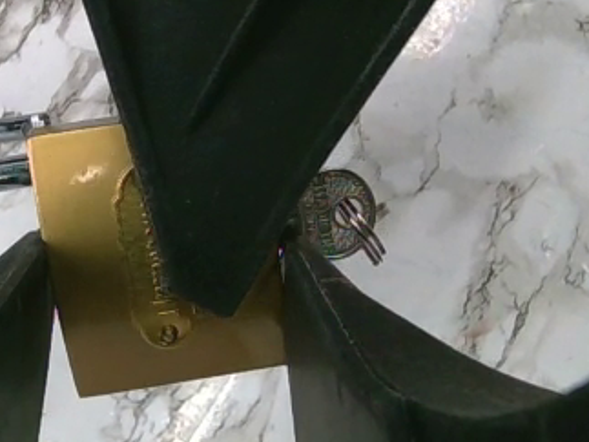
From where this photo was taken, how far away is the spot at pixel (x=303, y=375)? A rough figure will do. 116 millimeters
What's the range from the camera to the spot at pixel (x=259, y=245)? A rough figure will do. 132 millimeters
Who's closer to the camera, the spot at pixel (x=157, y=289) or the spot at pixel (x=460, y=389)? the spot at pixel (x=460, y=389)
